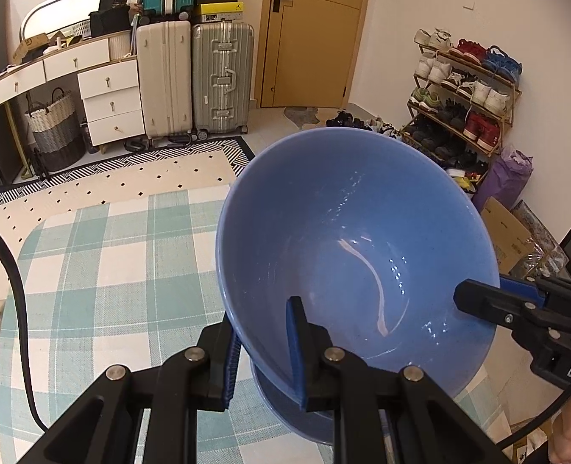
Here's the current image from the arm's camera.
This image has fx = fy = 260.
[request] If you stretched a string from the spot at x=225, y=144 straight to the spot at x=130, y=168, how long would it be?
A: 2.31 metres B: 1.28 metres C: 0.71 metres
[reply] C
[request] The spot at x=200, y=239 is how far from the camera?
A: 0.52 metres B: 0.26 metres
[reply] A
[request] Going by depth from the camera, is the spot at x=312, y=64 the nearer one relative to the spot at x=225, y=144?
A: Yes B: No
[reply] B
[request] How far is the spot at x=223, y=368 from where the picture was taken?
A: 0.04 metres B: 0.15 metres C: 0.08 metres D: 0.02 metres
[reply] C
